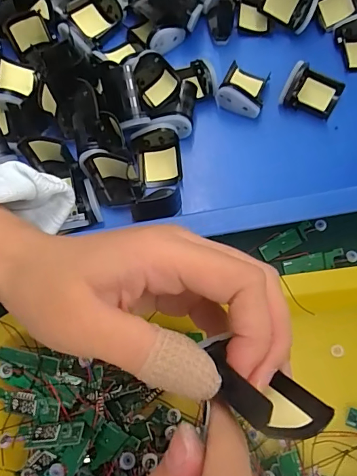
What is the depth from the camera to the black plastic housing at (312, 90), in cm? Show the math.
Opposite edges: (287, 79), (337, 104)
True size across the view: about 4.4 cm
Size in pixels = sqrt((337 - 287)^2 + (104 - 79)^2) = 56 px
Focal length: about 410 px
Distance = focal length * true size / size in pixels = 410 * 4.4 / 56 = 32.2 cm
